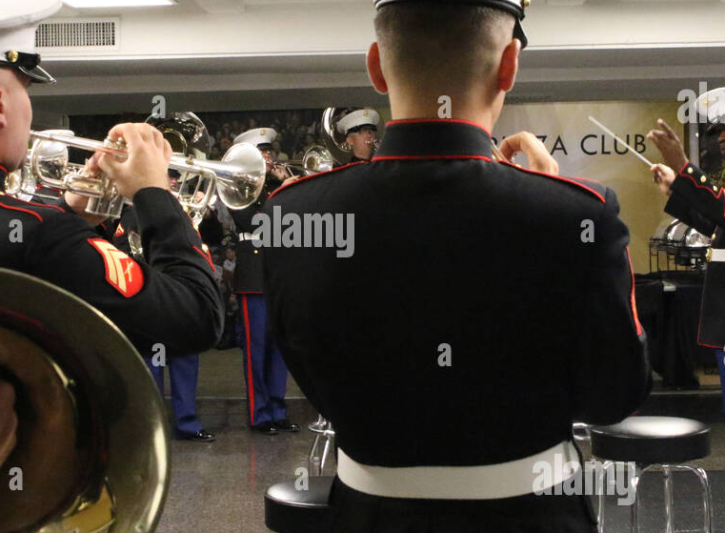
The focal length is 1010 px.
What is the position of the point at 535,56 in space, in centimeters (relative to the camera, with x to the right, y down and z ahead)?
(150, -182, 894)

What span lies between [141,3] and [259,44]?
1.14m

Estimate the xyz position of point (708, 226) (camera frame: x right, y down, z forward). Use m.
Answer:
(1.32, -0.15, 3.98)

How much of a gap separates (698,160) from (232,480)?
7.71 metres

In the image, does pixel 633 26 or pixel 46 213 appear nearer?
pixel 46 213

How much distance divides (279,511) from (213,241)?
6569mm

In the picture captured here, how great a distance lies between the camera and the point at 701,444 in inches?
123

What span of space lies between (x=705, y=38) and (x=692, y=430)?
6.28 metres

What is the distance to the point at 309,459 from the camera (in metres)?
5.58

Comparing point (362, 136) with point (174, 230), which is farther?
point (362, 136)

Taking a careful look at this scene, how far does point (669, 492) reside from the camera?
341 cm

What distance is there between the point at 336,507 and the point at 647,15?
7.88 m

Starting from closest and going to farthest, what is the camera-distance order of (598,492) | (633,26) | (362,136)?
(598,492), (362,136), (633,26)

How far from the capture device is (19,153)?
5.35ft

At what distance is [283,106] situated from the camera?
10.6 metres

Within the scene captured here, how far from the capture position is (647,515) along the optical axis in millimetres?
4794

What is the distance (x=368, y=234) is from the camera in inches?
53.6

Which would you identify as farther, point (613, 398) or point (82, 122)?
point (82, 122)

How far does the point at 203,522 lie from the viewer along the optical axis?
459 cm

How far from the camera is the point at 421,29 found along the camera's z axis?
1.40 meters

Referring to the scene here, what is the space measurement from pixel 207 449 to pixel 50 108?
5.64 m

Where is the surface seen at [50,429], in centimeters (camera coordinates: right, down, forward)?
(-28, 15, 89)

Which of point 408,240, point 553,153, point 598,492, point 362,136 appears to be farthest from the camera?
point 553,153
